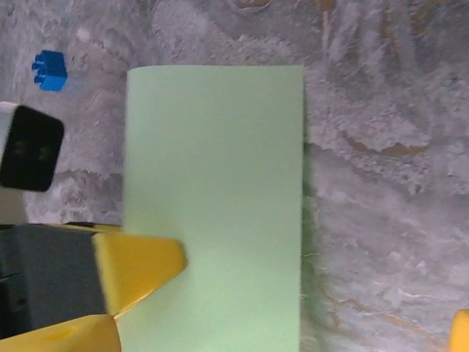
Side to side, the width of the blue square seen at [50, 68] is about 36 mm.
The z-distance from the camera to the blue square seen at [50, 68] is 400 mm.
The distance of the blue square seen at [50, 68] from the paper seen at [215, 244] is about 344 mm.
